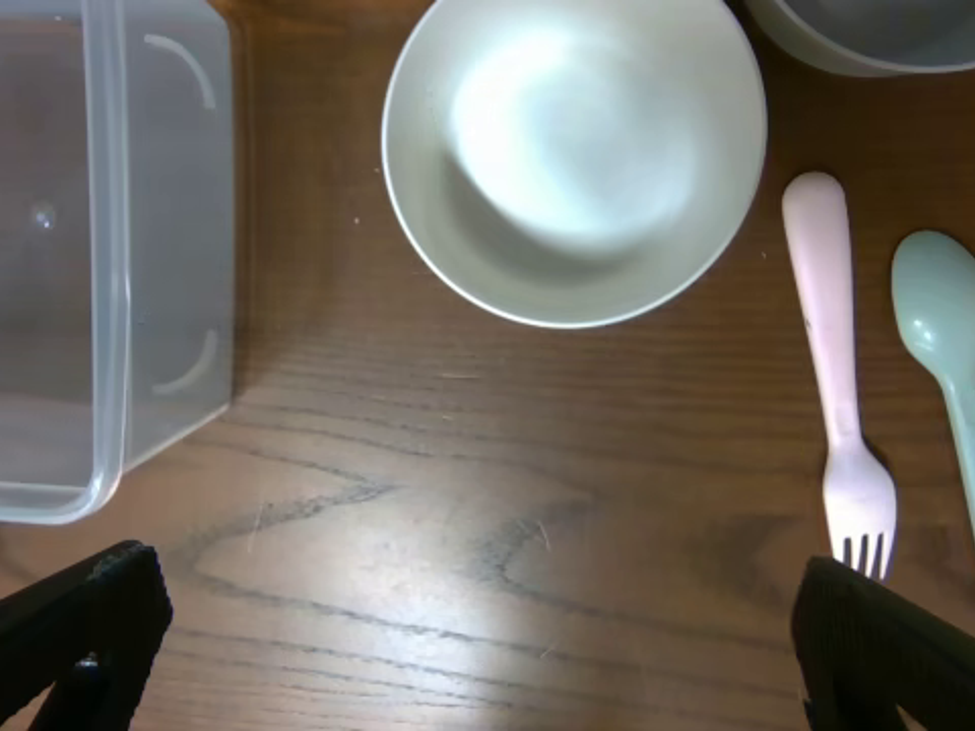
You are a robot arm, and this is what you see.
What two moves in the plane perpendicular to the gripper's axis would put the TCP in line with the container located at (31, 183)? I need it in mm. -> left: 186 mm and up: 26 mm
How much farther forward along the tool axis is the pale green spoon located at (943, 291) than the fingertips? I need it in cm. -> roughly 15.3 cm
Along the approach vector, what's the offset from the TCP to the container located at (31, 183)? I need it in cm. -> roughly 20.8 cm
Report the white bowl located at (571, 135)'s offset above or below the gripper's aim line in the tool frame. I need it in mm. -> up: 46 mm
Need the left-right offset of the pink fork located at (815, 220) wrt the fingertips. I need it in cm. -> right: 12.4 cm
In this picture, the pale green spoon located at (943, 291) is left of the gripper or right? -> right
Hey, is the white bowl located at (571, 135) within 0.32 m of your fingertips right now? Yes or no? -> yes
